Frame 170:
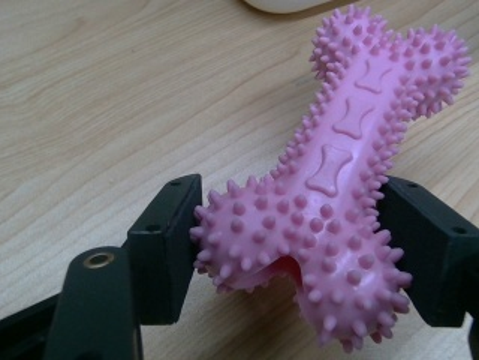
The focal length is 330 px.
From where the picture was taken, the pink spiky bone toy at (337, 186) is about 7.9 centimeters away.
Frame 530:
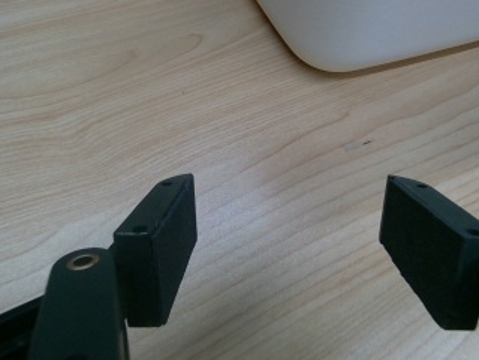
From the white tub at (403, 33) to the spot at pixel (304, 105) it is 6.6 centimeters.
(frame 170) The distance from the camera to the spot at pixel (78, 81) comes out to 17.6 centimeters.
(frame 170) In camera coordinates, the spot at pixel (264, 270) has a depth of 7.8 centimeters.
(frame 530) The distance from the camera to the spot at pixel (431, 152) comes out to 17.1 centimeters.
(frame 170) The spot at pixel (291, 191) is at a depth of 8.0 centimeters.
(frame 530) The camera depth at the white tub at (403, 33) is 17.2 centimeters.
